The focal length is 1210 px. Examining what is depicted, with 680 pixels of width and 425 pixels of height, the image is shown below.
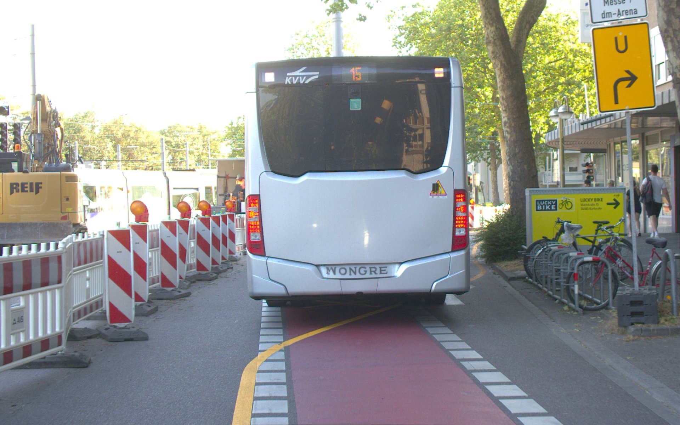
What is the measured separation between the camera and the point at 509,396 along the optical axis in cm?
921

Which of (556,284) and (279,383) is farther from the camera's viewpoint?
(556,284)

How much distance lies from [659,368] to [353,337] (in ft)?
12.0

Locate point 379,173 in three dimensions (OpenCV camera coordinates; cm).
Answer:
(45, -37, 1306)

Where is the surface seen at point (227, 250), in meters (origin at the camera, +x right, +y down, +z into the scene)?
(-2.28, 0.86, 24.97)

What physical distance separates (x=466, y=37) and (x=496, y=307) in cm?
4414

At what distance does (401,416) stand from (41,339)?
3.48m

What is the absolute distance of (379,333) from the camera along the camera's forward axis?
1344 cm

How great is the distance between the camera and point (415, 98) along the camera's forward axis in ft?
43.1

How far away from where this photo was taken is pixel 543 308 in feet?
53.2

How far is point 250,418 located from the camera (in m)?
8.40

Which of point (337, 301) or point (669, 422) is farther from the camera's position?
point (337, 301)

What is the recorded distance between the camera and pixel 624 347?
40.4ft

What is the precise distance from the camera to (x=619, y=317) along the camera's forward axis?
13616 mm

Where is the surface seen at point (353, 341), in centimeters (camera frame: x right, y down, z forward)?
(17, 139, 1275)

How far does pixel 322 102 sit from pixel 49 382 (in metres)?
4.54

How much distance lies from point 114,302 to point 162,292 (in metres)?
6.37

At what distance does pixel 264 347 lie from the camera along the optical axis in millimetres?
12197

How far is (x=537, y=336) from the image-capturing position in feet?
42.5

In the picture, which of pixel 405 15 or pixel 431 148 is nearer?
pixel 431 148

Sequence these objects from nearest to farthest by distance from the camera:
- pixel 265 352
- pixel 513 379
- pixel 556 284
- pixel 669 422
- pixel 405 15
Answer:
pixel 669 422 < pixel 513 379 < pixel 265 352 < pixel 556 284 < pixel 405 15

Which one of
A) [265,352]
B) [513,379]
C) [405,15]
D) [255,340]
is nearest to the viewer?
[513,379]

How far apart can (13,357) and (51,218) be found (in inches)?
887
